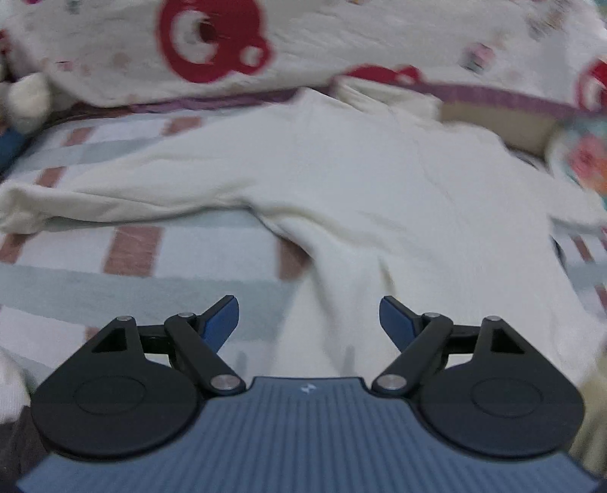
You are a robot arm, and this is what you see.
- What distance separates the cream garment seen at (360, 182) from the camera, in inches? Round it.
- around 15 inches
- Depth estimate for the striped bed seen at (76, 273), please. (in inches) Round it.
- around 10 inches
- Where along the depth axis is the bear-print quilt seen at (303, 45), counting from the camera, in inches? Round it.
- around 17 inches
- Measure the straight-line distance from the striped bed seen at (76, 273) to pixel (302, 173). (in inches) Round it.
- around 13 inches
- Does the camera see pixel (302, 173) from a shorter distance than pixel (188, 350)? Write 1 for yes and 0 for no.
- 0
